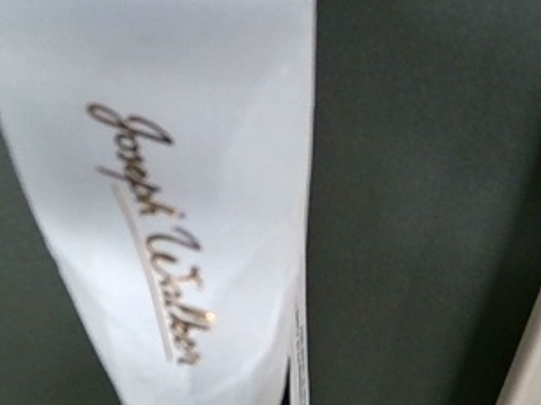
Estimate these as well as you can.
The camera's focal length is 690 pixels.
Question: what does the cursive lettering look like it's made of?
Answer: shiny metallic foil, goldish

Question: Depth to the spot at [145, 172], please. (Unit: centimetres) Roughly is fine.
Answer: 8 cm

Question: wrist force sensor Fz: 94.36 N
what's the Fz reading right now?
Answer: Fz is reading 94.36 N.

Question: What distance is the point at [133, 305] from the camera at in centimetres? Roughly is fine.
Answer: 9 cm

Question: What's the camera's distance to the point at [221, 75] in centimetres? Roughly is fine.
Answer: 8 cm

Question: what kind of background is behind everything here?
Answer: plain dark grey-green surface

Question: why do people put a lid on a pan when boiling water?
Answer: It keeps the heat in, so the water boils faster.

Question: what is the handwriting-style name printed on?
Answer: The name is on the smooth white item that narrows toward the bottom.

